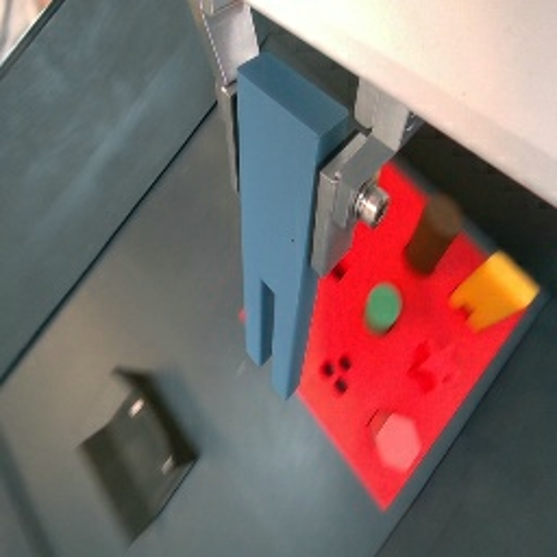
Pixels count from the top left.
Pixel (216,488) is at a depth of forty-four centimetres.
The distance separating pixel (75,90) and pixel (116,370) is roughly thirty-one centimetres.
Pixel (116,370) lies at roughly forty-two centimetres from the camera.
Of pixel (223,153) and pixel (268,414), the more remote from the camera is pixel (223,153).
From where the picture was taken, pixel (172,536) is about forty-four centimetres away.
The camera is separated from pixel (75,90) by forty-eight centimetres.
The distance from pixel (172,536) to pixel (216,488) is seven centimetres.
